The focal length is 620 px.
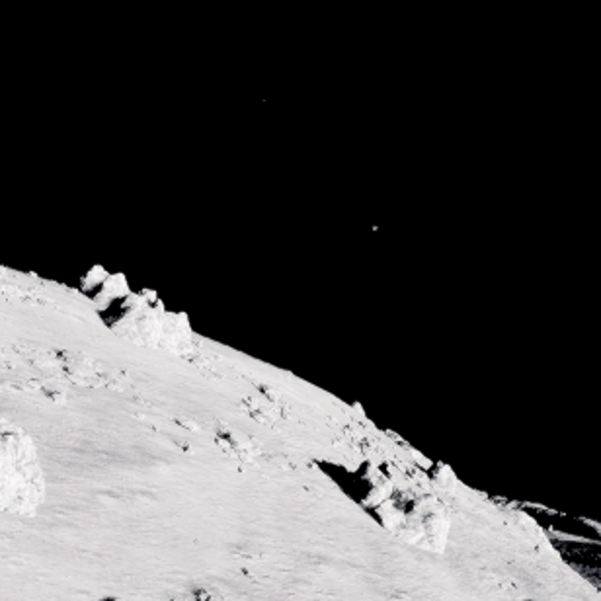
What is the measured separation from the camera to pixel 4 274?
1691 inches

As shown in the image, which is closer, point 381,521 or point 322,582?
point 322,582

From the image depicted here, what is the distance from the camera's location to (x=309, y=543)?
24.9m

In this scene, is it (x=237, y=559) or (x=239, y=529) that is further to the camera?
(x=239, y=529)

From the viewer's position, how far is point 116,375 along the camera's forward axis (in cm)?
3427

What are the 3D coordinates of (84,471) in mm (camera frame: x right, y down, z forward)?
(-7549, 6184, 21901)

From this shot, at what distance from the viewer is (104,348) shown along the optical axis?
38.1 meters

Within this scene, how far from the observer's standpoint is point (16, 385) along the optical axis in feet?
88.1

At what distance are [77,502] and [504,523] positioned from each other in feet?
173

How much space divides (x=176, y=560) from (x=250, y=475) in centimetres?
1136

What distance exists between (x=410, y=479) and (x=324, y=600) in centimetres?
3188

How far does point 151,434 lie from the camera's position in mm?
28609

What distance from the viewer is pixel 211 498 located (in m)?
24.7

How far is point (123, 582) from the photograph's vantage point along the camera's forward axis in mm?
16241

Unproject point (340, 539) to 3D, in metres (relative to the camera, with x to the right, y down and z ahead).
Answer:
(1.84, 10.97, 27.13)

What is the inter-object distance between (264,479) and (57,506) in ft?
43.3

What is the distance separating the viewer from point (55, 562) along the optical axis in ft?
51.6

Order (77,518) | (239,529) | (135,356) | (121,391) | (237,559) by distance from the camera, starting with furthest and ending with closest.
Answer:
(135,356)
(121,391)
(239,529)
(237,559)
(77,518)

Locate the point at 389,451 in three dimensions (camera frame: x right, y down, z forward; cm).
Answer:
(859, 1485, 5808)

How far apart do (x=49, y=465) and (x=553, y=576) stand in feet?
122

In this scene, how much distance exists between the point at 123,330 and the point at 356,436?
73.9 ft

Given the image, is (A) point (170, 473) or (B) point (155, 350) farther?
(B) point (155, 350)

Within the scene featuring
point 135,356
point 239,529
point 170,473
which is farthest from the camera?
point 135,356
